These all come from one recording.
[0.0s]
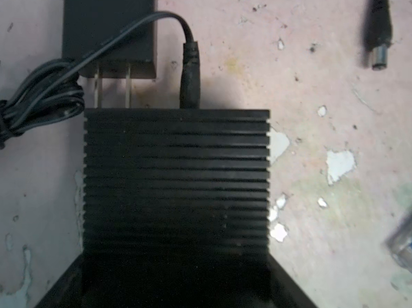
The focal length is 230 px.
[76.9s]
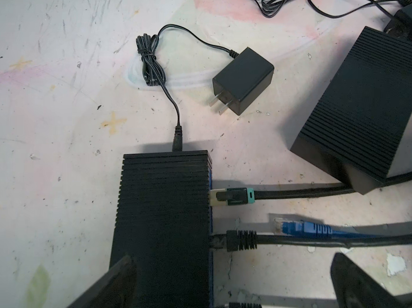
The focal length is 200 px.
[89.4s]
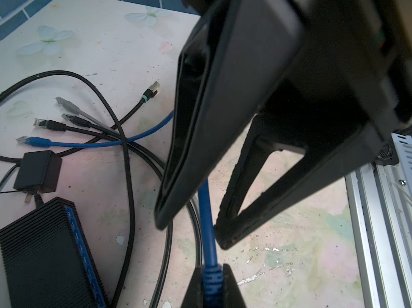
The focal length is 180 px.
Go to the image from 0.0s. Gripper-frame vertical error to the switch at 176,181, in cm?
You need 3.8 centimeters up.
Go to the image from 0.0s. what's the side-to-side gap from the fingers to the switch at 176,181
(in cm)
Something like 0.2 centimeters right.
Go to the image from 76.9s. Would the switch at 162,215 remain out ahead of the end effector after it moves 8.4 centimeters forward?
No
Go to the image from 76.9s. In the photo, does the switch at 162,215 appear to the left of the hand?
Yes
